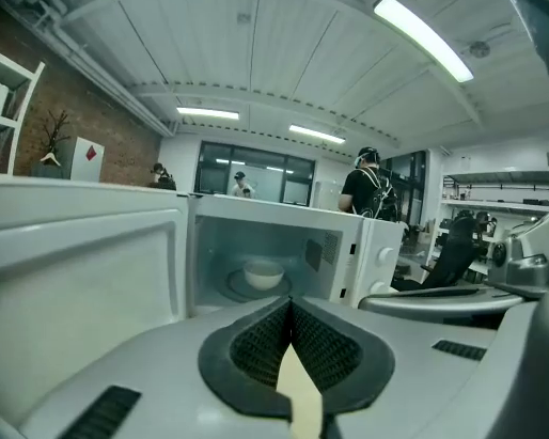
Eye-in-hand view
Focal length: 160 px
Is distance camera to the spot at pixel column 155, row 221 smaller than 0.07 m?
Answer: no
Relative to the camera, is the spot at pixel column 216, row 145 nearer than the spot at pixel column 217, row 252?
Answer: no
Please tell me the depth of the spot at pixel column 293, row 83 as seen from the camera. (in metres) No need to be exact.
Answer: Depth: 2.0 m.
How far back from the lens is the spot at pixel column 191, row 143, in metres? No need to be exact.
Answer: 3.9 m from the camera.
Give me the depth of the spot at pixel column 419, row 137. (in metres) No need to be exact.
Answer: Estimated at 2.4 m.
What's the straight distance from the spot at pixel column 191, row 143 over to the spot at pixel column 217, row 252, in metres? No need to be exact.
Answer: Straight line: 4.5 m.
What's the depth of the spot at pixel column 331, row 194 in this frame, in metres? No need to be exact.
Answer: 4.2 m.
